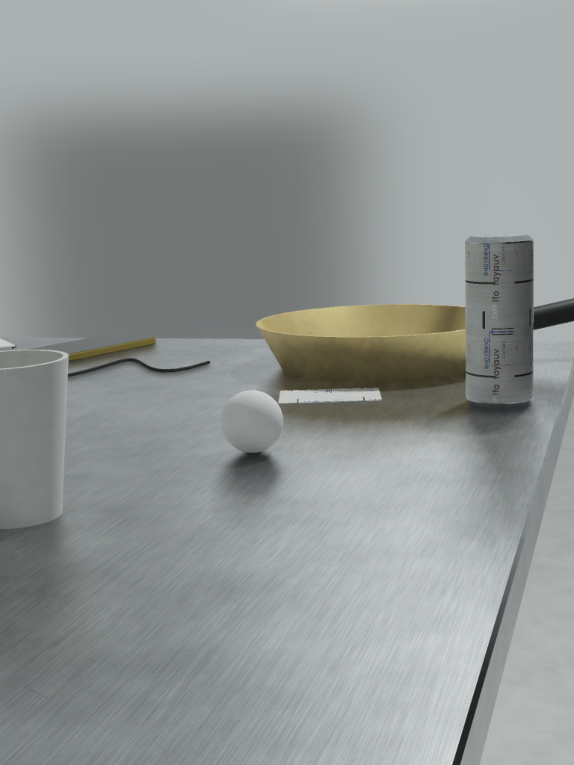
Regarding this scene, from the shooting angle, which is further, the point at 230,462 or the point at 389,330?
the point at 389,330

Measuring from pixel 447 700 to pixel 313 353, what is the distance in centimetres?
62.0

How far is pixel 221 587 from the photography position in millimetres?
515

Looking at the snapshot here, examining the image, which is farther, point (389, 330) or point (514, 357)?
point (389, 330)

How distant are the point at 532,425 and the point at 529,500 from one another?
0.624 feet

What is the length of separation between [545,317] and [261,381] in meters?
0.283

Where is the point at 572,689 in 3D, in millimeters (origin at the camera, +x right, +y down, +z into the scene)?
(499, 537, 1938)

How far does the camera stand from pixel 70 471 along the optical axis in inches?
28.91

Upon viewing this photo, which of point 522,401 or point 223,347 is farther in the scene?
point 223,347

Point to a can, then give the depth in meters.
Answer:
(499, 320), 0.857 meters

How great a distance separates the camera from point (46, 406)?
1.994 feet

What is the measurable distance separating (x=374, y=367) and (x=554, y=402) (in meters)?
0.172

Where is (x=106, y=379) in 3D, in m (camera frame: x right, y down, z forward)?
(-0.173, -0.003, 1.066)

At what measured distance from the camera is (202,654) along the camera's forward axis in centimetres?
44.3

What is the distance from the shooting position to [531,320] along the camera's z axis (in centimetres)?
87.0

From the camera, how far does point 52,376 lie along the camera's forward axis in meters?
0.608

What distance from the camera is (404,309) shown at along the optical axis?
1190 mm

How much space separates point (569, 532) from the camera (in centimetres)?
276.6
